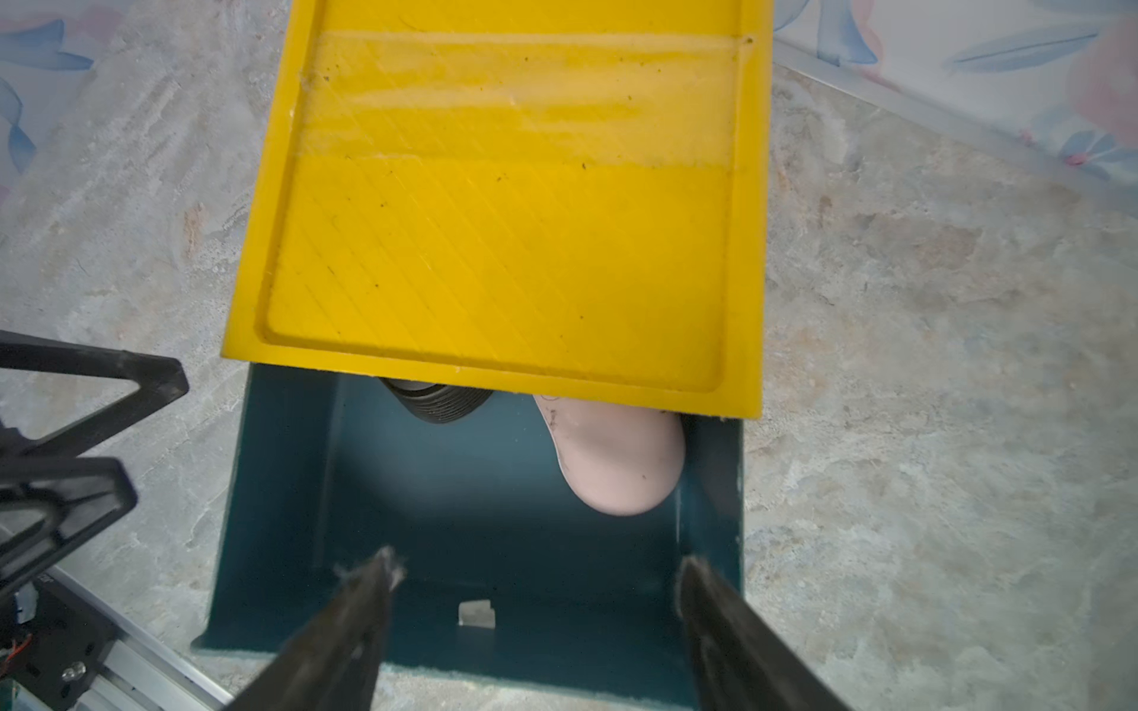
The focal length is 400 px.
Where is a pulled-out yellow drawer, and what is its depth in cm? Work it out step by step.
Location: (507, 220)
Edges: (256, 193), (764, 208)
Apparent size = sqrt((764 - 256)^2 + (208 - 193)^2) = 508 px
Physical size ≈ 18.4 cm
Distance from the camera = focal length * physical size / apparent size = 400 * 18.4 / 508 = 14.5 cm
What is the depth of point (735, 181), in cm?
13.9
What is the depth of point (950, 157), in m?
0.371
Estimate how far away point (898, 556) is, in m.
0.324
